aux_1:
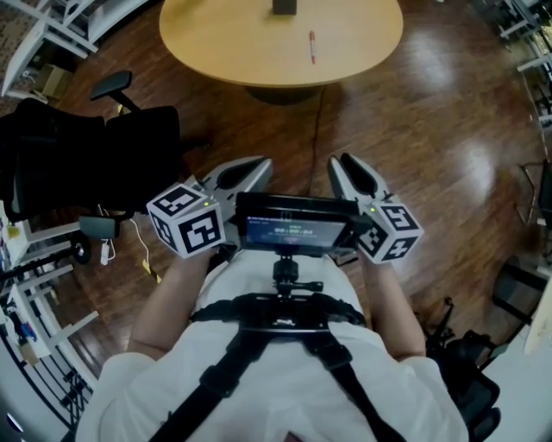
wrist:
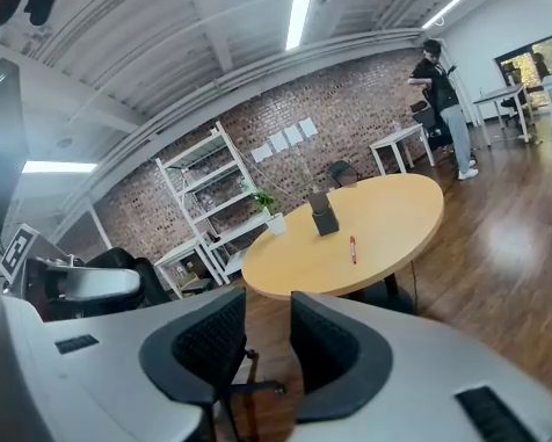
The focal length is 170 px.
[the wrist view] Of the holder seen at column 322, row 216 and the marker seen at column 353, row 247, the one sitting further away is the holder.
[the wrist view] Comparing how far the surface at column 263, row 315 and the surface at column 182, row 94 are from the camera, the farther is the surface at column 182, row 94.
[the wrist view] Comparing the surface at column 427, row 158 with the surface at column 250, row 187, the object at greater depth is the surface at column 427, row 158.
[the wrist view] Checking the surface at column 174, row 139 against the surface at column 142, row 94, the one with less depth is the surface at column 142, row 94.
